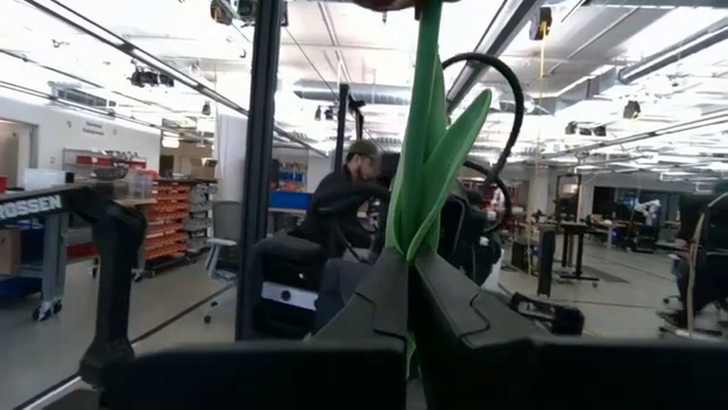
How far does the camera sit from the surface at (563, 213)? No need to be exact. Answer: about 529 cm
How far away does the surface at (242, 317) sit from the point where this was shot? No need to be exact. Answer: about 62 cm
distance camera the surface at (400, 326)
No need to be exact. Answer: about 6 cm
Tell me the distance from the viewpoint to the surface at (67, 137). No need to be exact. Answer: about 433 cm
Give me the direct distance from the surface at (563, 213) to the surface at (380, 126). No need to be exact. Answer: about 291 cm
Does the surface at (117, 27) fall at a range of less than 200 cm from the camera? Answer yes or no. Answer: no
